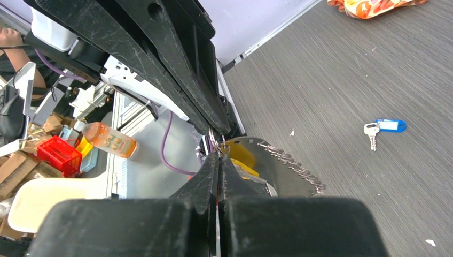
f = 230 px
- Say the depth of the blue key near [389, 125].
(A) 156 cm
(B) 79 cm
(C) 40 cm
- C
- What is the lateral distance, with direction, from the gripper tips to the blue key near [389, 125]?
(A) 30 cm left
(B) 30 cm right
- B
